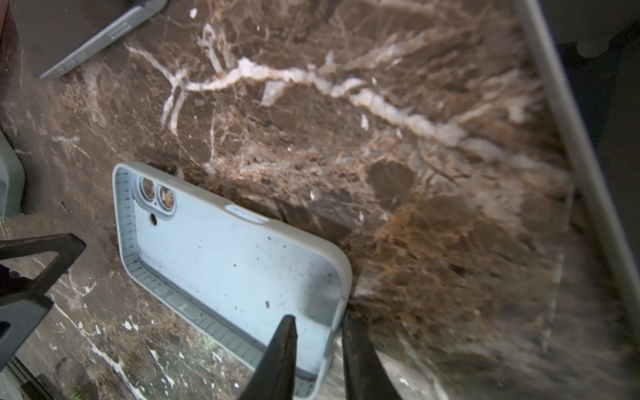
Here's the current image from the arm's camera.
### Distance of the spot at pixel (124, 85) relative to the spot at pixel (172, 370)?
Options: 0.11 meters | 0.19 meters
0.19 meters

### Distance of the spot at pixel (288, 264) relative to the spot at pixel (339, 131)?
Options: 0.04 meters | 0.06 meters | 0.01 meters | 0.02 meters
0.06 meters

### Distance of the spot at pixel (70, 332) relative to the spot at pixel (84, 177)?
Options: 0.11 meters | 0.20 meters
0.20 meters

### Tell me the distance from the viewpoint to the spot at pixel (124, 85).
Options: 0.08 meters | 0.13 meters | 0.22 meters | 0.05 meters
0.13 meters

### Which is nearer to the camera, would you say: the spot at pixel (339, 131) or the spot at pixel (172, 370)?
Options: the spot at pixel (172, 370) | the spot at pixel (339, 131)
the spot at pixel (339, 131)

